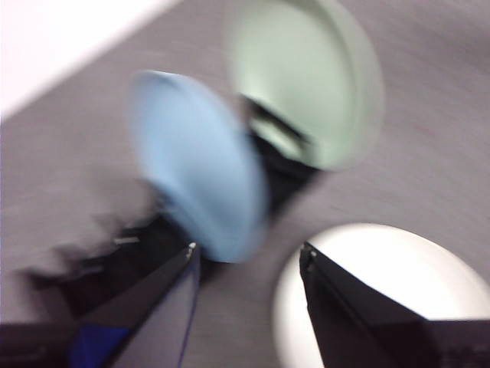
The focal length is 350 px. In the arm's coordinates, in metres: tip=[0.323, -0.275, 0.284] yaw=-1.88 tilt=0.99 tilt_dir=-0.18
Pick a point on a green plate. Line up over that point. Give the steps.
Green plate: pixel (306, 76)
Going straight down, the gripper lands at: (304, 366)
Error right in the picture ≈ 0.038 m
Error up in the picture ≈ 0.292 m
Picture right, in the arm's axes = (cos(yaw), sin(yaw)) = (cos(-1.88), sin(-1.88)) = (-0.304, -0.953)
Picture up, in the arm's axes = (-sin(yaw), cos(yaw)) = (0.953, -0.304)
Move = error right * picture right + error up * picture up = 0.038 * (-0.304, -0.953) + 0.292 * (0.953, -0.304) = (0.267, -0.125) m
New position = tip + move = (0.323, -0.275) + (0.267, -0.125) = (0.590, -0.400) m
Distance to move = sqrt(0.267^2 + (-0.125)^2) = 0.295 m
Lined up before moving (within 0.02 m)? 0.295 >= 0.02, so no
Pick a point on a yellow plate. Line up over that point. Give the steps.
Yellow plate: pixel (406, 268)
Going straight down, the gripper lands at: (304, 366)
Error right in the picture ≈ 0.117 m
Error up in the picture ≈ 0.089 m
Picture right, in the arm's axes = (cos(yaw), sin(yaw)) = (cos(-1.88), sin(-1.88)) = (-0.304, -0.953)
Picture up, in the arm's axes = (-sin(yaw), cos(yaw)) = (0.953, -0.304)
Move = error right * picture right + error up * picture up = 0.117 * (-0.304, -0.953) + 0.089 * (0.953, -0.304) = (0.049, -0.139) m
New position = tip + move = (0.323, -0.275) + (0.049, -0.139) = (0.372, -0.414) m
Distance to move = sqrt(0.049^2 + (-0.139)^2) = 0.147 m
Lined up before moving (within 0.02 m)? 0.147 >= 0.02, so no
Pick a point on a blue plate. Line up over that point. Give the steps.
Blue plate: pixel (200, 162)
Going straight down, the gripper lands at: (304, 366)
Error right in the picture ≈ -0.097 m
Error up in the picture ≈ 0.203 m
Picture right, in the arm's axes = (cos(yaw), sin(yaw)) = (cos(-1.88), sin(-1.88)) = (-0.304, -0.953)
Picture up, in the arm's axes = (-sin(yaw), cos(yaw)) = (0.953, -0.304)
Move = error right * picture right + error up * picture up = -0.097 * (-0.304, -0.953) + 0.203 * (0.953, -0.304) = (0.223, 0.031) m
New position = tip + move = (0.323, -0.275) + (0.223, 0.031) = (0.546, -0.244) m
Distance to move = sqrt(0.223^2 + 0.031^2) = 0.225 m
Lined up before moving (within 0.02 m)? 0.225 >= 0.02, so no
